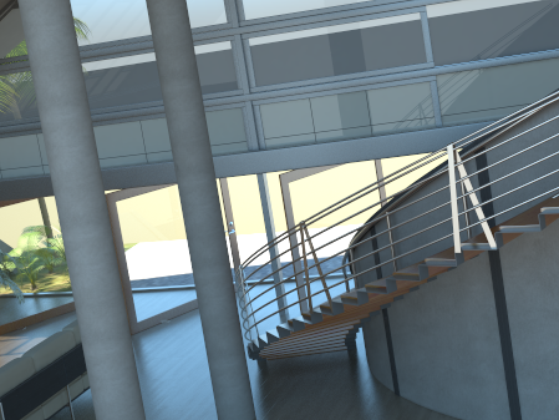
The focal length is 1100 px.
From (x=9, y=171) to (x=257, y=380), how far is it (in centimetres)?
585

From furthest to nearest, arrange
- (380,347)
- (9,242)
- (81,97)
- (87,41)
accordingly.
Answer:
(9,242) > (87,41) > (380,347) > (81,97)

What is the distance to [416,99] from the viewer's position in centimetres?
1401

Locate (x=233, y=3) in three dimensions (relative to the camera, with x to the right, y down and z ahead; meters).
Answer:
(-0.60, -2.70, 14.35)

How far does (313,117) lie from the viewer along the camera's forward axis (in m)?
14.4

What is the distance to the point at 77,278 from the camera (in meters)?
8.61

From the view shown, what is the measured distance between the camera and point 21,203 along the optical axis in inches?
660

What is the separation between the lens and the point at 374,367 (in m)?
11.8

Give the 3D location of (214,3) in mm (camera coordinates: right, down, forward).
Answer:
(-849, -2719, 14481)

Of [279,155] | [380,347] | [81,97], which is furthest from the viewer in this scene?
[279,155]

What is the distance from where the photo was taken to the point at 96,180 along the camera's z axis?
8555mm

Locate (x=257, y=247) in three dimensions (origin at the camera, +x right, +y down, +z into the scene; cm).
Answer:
(-39, 66, 1984)

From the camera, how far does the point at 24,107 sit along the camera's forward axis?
15884 mm

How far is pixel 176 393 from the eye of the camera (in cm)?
1244

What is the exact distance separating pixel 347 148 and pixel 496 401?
16.5ft

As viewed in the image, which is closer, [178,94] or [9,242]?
[178,94]

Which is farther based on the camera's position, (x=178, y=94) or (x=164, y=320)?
(x=164, y=320)

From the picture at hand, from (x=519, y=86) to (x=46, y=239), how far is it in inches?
300

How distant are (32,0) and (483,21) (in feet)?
23.0

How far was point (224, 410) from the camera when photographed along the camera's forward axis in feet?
36.4

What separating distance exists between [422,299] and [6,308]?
8309 mm

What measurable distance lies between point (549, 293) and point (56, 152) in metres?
4.17

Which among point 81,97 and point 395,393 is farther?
point 395,393
